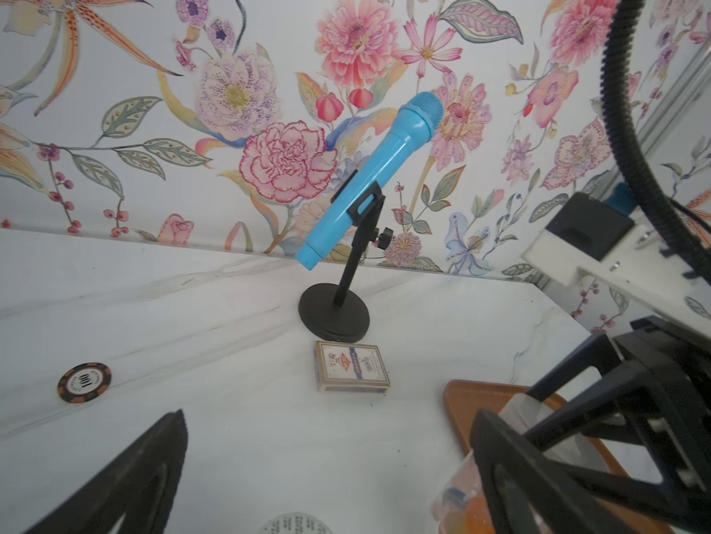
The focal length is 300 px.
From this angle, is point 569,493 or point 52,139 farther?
point 52,139

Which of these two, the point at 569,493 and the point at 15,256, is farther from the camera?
the point at 15,256

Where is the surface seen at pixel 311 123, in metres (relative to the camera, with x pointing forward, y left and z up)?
(0.467, 0.072, 0.214)

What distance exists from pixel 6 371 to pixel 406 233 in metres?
0.612

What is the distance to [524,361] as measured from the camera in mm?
542

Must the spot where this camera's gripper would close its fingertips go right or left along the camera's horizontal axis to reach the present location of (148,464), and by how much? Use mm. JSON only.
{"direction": "left", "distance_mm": 45}

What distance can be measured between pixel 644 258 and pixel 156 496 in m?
0.214

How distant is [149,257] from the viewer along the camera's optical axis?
42.2 centimetres

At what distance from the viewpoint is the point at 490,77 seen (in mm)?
532

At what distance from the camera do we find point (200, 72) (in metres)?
0.382

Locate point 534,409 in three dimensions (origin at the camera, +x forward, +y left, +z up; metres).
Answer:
(0.212, -0.118, -0.088)

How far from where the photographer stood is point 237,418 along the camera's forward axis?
0.962 ft

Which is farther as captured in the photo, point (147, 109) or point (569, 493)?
point (147, 109)

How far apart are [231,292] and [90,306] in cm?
16.3

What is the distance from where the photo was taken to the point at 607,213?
0.161m

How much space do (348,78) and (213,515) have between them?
1.683ft

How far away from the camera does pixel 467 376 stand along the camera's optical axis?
46.1cm

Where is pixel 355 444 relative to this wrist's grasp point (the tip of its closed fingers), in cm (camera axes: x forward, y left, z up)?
(22.1, -0.6, -12.5)

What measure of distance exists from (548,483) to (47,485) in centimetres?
32.3

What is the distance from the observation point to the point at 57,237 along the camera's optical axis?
387 millimetres

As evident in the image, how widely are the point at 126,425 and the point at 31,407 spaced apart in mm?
78

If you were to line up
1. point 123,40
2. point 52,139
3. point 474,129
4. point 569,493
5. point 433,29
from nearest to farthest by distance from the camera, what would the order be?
point 569,493 < point 123,40 < point 52,139 < point 433,29 < point 474,129

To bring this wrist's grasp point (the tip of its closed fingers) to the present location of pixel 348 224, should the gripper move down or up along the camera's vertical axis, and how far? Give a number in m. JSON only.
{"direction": "up", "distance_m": 0.093}

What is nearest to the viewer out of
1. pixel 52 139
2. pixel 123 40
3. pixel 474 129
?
pixel 123 40

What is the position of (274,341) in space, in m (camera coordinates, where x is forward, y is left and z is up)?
(0.384, 0.107, -0.090)

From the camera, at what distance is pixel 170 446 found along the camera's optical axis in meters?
0.084

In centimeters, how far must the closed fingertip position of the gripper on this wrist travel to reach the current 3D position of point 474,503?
17.5
